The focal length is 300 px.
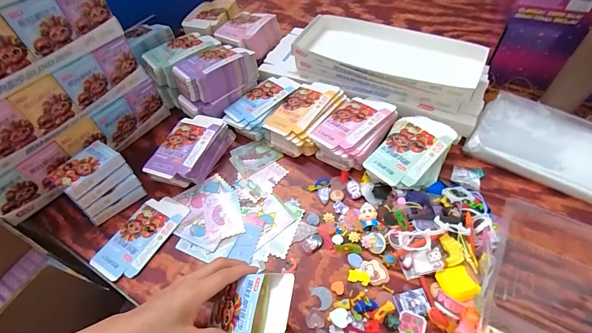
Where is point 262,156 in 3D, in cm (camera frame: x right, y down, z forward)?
(-6.4, -1.8, 57.5)

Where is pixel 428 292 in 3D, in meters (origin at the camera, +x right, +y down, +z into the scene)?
(0.181, 0.172, 0.413)

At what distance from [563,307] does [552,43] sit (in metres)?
0.46

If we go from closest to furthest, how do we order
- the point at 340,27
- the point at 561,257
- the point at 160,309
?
1. the point at 160,309
2. the point at 561,257
3. the point at 340,27

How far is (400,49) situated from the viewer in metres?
0.62

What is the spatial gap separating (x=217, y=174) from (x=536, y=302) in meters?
0.51

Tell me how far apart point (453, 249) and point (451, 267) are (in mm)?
24

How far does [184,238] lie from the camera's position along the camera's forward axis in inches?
19.08

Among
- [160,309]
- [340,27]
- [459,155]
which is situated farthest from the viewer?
[340,27]

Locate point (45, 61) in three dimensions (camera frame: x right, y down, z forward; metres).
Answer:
(-0.363, -0.153, 0.436)

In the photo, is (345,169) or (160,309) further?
(345,169)

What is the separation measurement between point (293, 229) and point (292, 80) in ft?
1.03

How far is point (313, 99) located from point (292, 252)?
0.29m

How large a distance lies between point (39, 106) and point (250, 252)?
15.29 inches

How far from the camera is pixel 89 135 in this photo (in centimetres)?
53.7

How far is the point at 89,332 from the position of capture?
0.32 m

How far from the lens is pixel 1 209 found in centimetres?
48.2

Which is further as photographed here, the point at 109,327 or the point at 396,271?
the point at 396,271

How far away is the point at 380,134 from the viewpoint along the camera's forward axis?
528mm

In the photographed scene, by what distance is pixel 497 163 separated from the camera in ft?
1.70

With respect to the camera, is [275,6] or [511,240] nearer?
[511,240]

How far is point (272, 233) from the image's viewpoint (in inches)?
18.68

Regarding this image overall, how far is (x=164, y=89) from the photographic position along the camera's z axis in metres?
0.65
